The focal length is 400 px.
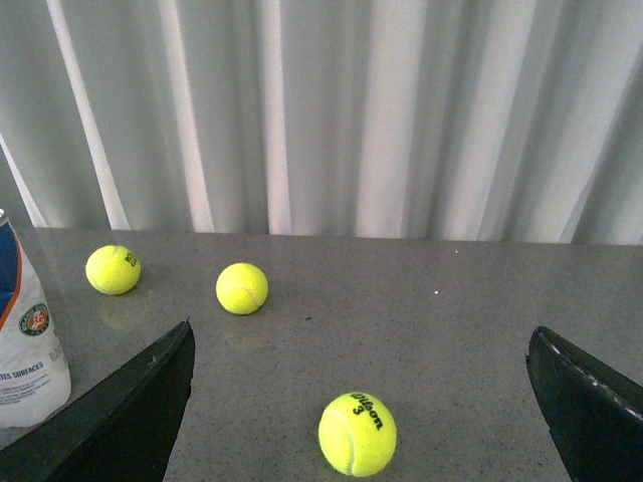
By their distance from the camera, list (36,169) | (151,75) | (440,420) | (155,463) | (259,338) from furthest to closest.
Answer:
(36,169)
(151,75)
(259,338)
(440,420)
(155,463)

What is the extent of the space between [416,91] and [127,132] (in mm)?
464

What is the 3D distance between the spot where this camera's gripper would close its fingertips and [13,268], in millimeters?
346

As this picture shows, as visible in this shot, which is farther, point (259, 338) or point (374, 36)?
point (374, 36)

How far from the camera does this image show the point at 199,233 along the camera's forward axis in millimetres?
720

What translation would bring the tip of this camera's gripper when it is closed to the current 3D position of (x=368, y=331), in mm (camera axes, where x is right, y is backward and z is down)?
(51, -409, 87)

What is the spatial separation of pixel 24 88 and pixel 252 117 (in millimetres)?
351

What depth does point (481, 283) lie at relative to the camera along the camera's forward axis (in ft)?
2.004

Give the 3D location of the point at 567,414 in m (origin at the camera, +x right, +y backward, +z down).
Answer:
(0.052, -0.084, 0.036)

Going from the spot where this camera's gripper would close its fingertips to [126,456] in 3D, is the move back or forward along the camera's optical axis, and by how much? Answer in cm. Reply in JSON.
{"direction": "back", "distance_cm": 2.8}

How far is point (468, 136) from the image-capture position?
64.4 centimetres

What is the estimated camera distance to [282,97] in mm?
598

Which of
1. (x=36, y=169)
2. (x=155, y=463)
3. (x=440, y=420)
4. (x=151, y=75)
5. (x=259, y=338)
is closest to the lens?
(x=155, y=463)

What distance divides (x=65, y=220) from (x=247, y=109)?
406 mm

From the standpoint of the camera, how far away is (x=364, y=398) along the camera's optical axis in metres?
0.355

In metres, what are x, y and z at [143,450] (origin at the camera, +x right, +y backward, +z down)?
(-0.035, -0.078, 0.040)

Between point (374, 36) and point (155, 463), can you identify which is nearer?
point (155, 463)

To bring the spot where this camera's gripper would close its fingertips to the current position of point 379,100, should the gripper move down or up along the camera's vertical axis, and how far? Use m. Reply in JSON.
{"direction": "up", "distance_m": 0.244}

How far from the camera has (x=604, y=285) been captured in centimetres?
61.3

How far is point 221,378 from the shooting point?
17.37 inches

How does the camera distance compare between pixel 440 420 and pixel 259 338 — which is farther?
pixel 259 338

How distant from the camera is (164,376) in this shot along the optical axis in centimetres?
8.3

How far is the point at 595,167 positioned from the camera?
2.152 feet

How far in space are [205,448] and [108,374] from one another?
0.158 metres

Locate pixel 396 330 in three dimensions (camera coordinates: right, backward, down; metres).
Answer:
(0.095, -0.513, 0.109)

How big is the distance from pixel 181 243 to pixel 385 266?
349 mm
